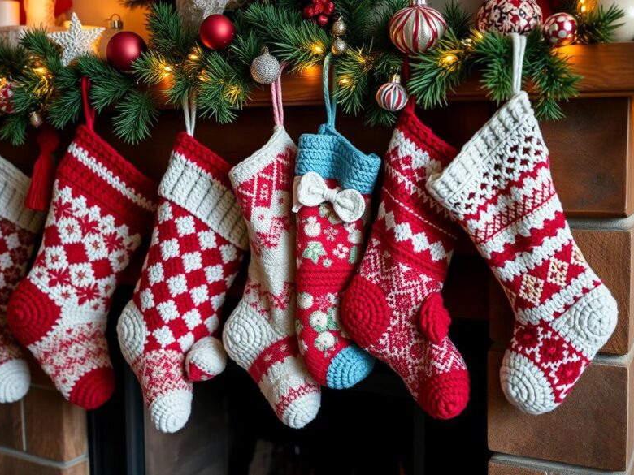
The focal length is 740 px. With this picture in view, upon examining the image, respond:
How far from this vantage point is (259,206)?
121cm

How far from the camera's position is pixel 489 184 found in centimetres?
105

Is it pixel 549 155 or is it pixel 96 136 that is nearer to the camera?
pixel 549 155

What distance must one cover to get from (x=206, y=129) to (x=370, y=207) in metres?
0.36

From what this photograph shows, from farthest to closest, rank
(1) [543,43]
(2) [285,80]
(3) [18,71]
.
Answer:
(3) [18,71] → (2) [285,80] → (1) [543,43]

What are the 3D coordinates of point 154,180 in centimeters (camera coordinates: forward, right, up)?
(144, -32, 11)

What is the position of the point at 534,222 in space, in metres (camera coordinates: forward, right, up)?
(1.02, 0.30, 0.02)

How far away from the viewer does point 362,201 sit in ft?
3.72

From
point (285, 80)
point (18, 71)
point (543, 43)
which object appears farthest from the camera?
point (18, 71)

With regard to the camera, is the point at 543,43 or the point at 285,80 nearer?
the point at 543,43

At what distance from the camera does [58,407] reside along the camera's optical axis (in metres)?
1.66

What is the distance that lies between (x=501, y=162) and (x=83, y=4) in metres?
1.12

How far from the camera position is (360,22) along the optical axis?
1.16 m

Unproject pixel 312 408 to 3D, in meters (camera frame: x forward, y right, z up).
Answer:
(1.25, -0.01, -0.29)

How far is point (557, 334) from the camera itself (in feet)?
3.42

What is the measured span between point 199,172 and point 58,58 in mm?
374

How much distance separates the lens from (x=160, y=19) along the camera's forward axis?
1288mm

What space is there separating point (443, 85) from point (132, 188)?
637mm

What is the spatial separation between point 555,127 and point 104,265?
34.3 inches

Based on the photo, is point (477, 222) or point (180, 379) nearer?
point (477, 222)

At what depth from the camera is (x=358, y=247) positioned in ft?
3.92

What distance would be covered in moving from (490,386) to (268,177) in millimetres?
489

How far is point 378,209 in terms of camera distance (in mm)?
1217
